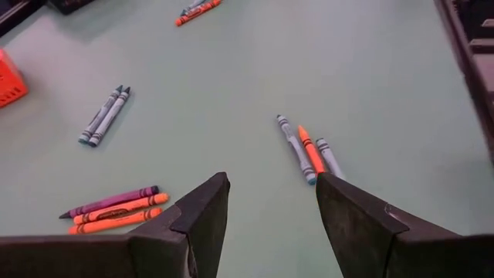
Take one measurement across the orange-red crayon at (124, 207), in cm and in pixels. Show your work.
Physical size ≈ 8.9 cm
Edges: (74, 222), (167, 196)
Apparent size = sqrt((167 - 74)^2 + (222 - 196)^2) = 97 px
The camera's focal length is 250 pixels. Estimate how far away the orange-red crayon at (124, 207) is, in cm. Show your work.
Distance = focal length * physical size / apparent size = 250 * 8.9 / 97 = 22.9 cm
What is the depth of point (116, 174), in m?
0.257
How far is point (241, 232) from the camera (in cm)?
20.9
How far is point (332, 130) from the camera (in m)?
0.251
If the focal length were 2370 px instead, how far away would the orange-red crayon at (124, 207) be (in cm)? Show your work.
Distance = focal length * physical size / apparent size = 2370 * 8.9 / 97 = 217.5 cm
